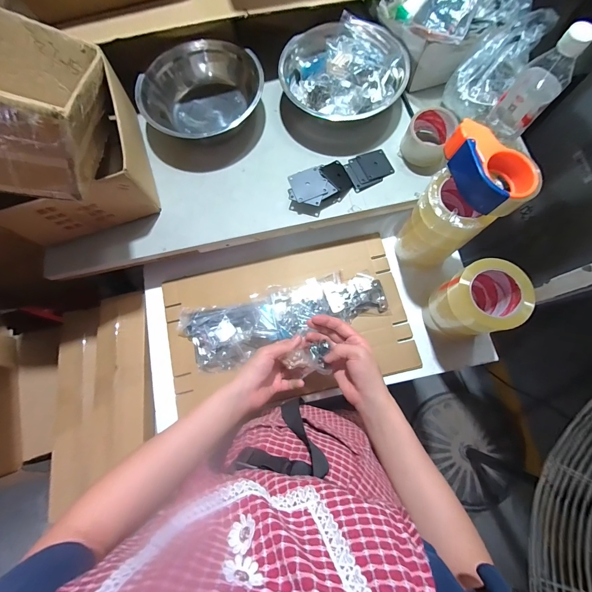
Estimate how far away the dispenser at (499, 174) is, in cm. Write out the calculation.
Endpoints: (446, 140), (531, 200)
Physical size ≈ 15.2 cm
Size in the image = √((531 - 446)² + (200 - 140)²) = 104 px
Focal length ≈ 290 px
Distance from the camera = focal length × physical size / size in the image = 290 × 15.2 / 104 = 42.4 cm
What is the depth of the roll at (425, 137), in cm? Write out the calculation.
Endpoints: (440, 107), (414, 167)
Physical size ≈ 12.8 cm
Size in the image = √((440 - 414)² + (167 - 107)²) = 65 px
Distance from the camera = focal length × physical size / size in the image = 290 × 12.8 / 65 = 57.1 cm
